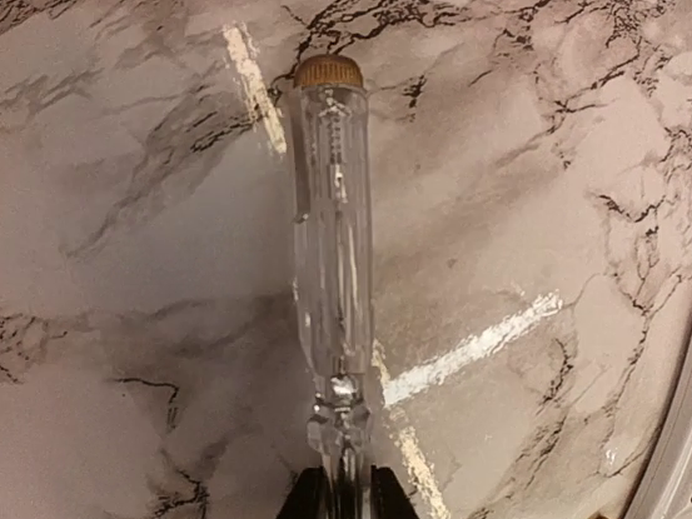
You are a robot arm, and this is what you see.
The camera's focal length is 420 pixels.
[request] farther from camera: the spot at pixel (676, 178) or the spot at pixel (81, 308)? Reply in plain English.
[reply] It would be the spot at pixel (676, 178).
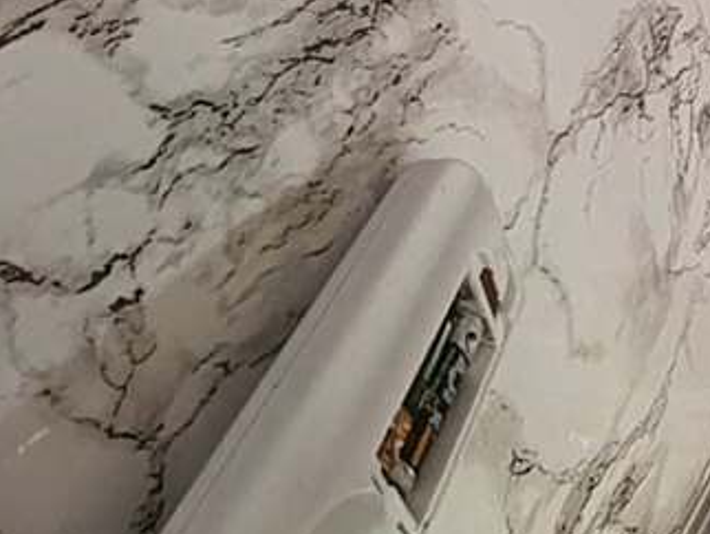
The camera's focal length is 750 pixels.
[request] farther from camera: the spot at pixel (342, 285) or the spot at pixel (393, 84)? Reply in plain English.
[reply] It would be the spot at pixel (393, 84).
